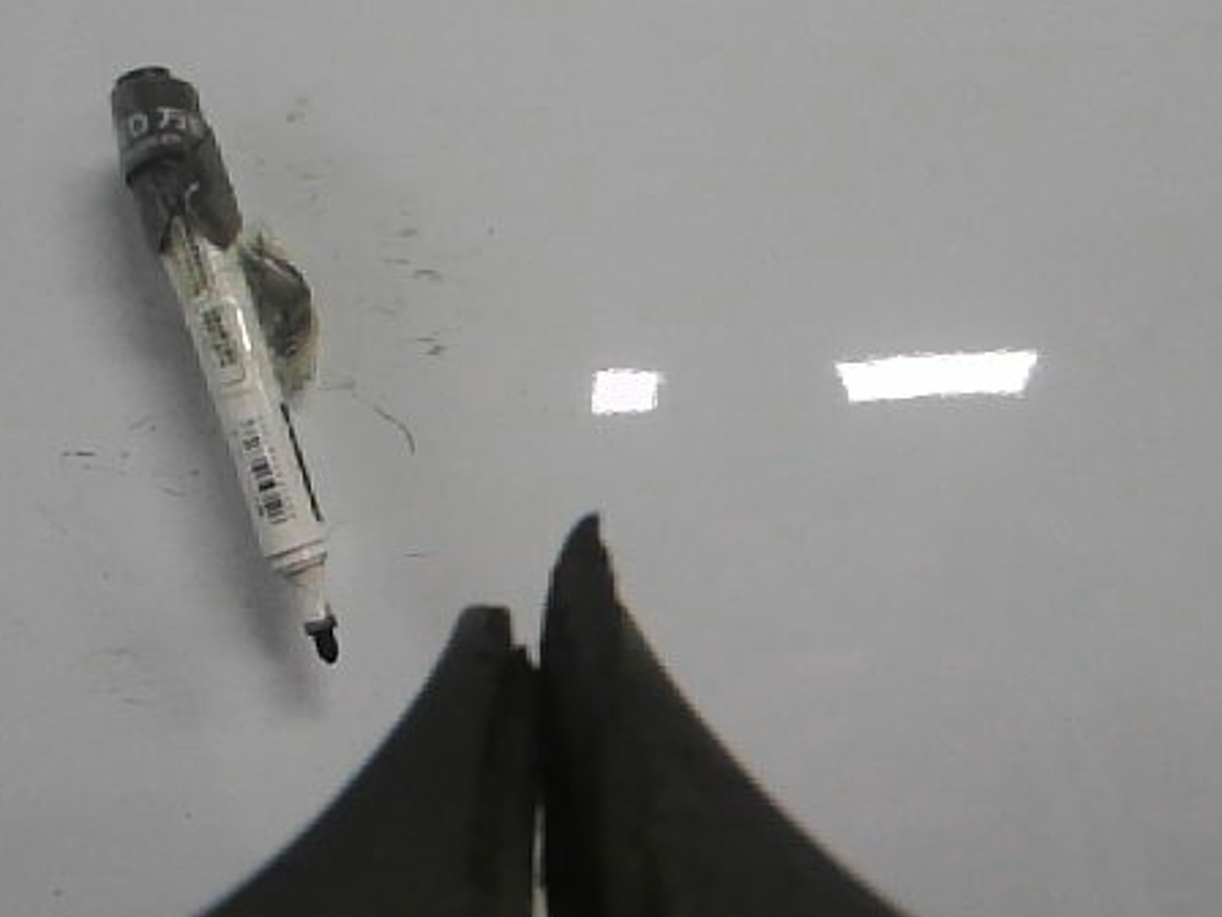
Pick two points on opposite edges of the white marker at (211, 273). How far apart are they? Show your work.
Physical size ≈ 11.8 cm
Edges: (138, 72), (323, 577)
Apparent size = √((323 - 138)² + (577 - 72)²) = 538 px
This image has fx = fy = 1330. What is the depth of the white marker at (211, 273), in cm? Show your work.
Depth = focal length × physical size / apparent size = 1330 × 11.8 / 538 = 29.2 cm
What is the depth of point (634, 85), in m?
0.328
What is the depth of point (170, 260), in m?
0.297
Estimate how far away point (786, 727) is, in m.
0.320
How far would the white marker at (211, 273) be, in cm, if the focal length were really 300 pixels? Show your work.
Depth = focal length × physical size / apparent size = 300 × 11.8 / 538 = 6.6 cm
